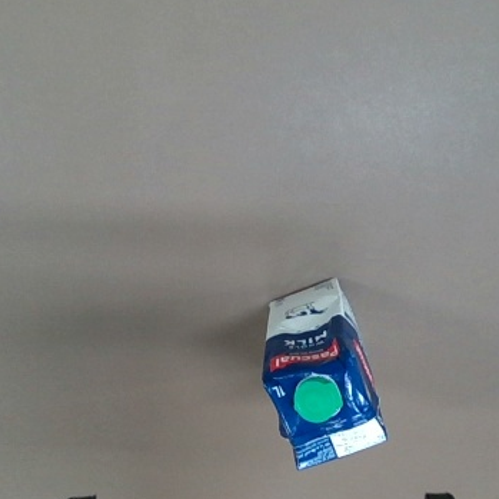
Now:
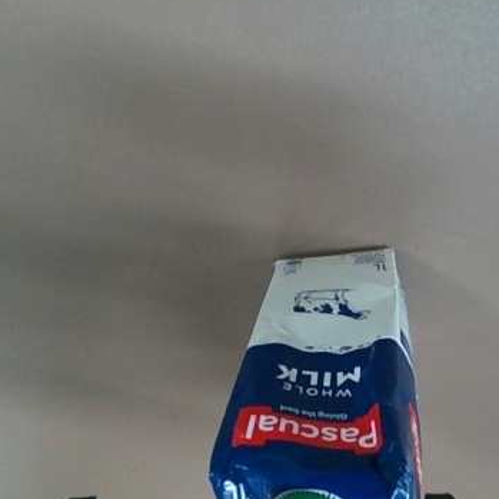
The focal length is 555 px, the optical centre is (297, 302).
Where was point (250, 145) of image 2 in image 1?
[239, 239]
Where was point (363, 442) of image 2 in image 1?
[332, 354]
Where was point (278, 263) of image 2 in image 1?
[271, 303]
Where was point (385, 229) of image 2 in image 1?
[328, 267]
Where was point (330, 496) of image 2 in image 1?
[320, 376]
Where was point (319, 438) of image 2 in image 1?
[311, 359]
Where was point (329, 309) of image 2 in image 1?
[305, 313]
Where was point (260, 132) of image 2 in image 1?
[244, 230]
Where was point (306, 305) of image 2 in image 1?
[292, 314]
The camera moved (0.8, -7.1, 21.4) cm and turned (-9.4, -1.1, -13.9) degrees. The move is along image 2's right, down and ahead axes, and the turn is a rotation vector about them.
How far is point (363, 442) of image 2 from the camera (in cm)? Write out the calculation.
Same point in image 1: (332, 354)
Lens distortion: small
Corrected for the turn = (332, 354) rotated by (9.4, 1.1, 13.9) degrees = (340, 272)
Disparity in y = 272 - 442 = -170 px
Pixels from centre = 272 - 302 = -30 px
Depth = (focal length * move down - pixels from centre * move ahead) / disparity = (555 * (-7.1) - (-30) * 21.4) / (-170) = (-3940.5 - (-642)) / (-170) = -3298.5 / (-170) = 19.4 cm
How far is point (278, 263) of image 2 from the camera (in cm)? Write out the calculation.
Same point in image 1: (271, 303)
Lens distortion: small
Corrected for the turn = (271, 303) rotated by (9.4, 1.1, 13.9) degrees = (293, 207)
Disparity in y = 207 - 263 = -56 px
Pixels from centre = 207 - 302 = -95 px
Depth = (focal length * move down - pixels from centre * move ahead) / disparity = (555 * (-7.1) - (-95) * 21.4) / (-56) = (-3940.5 - (-2033)) / (-56) = -1907.5 / (-56) = 34.1 cm
